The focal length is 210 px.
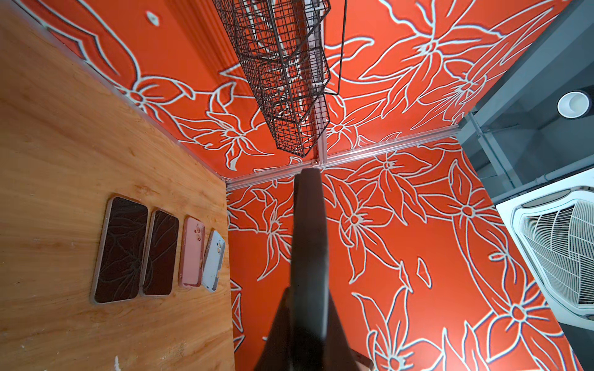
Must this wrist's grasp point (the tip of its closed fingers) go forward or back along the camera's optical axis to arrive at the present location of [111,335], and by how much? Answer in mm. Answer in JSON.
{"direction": "forward", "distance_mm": 203}

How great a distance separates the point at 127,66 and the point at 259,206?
1.849 ft

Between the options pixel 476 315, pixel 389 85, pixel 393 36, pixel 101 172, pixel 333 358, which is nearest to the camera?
pixel 333 358

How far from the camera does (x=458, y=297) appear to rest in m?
0.647

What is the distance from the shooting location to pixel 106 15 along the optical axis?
317mm

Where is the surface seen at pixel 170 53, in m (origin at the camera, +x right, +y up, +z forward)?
(-0.243, 0.216, 0.382)

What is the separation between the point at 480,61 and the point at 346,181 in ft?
1.642

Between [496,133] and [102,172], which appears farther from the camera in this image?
[496,133]

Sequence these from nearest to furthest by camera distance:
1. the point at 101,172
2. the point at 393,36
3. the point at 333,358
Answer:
the point at 333,358 < the point at 101,172 < the point at 393,36

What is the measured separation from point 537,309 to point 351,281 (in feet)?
1.755

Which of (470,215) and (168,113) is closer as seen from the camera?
(168,113)

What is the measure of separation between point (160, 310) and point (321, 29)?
0.556 meters

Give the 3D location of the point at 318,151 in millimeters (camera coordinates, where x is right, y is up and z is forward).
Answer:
(59, 90, 742)

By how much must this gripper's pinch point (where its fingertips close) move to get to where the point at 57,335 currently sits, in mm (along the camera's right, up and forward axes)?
(-282, -119, 147)

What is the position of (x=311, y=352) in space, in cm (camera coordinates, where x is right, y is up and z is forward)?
(0.3, -4.7, 6.0)

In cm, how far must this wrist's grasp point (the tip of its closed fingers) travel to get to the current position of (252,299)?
73.4

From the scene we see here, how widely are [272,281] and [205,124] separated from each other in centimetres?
53.1

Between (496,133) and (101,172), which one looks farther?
(496,133)

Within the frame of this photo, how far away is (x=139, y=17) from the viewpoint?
32.8 cm

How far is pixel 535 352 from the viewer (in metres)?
0.581

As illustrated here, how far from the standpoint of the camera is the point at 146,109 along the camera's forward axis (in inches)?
18.56

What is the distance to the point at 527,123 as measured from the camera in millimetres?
2375

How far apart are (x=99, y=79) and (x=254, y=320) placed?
28.43 inches

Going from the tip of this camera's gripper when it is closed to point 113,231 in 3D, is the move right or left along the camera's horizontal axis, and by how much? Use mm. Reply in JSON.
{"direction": "left", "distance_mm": 294}

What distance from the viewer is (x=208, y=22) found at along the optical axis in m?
0.353

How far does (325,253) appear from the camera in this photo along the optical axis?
2.42 inches

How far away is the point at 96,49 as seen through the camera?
0.350 metres
